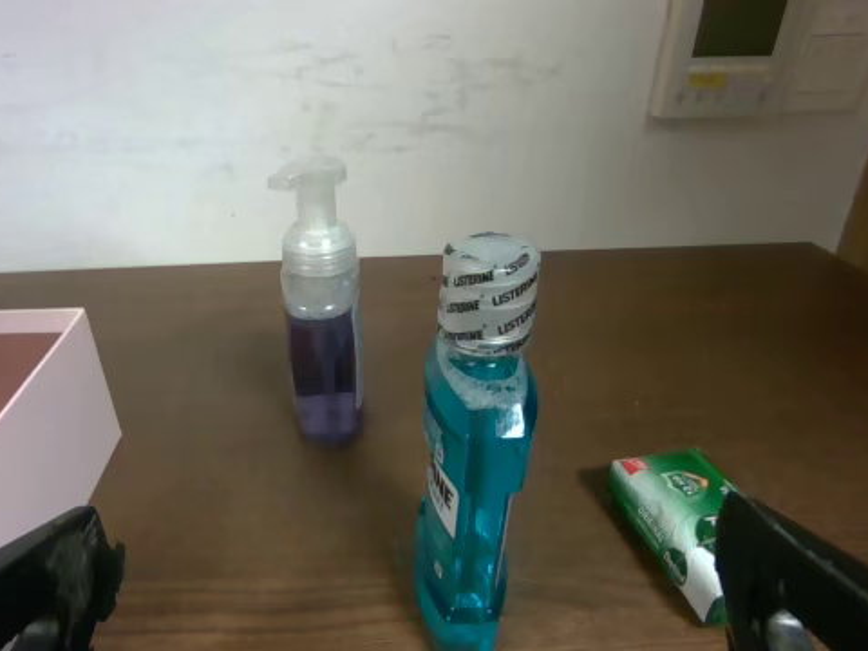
Would the green packet near <668, 487> be cut away before the middle if you cropped the photo bit by bit from its right side?
1. yes
2. no
Answer: 1
Which of the blue mouthwash bottle near <478, 378> or the green packet near <668, 487> would a wiper moving downward from the image's top border reach sooner?
1. the green packet
2. the blue mouthwash bottle
Answer: 2
If the picture were mirrored top-to-bottom, would the green packet near <668, 487> then sit nearer the top edge than the blue mouthwash bottle near <478, 378>?
1. yes
2. no
Answer: 1
Counting pixel columns from the left edge, does the blue mouthwash bottle near <478, 378> sit in a higher-numbered column than the green packet near <668, 487>?
1. no
2. yes
Answer: 1
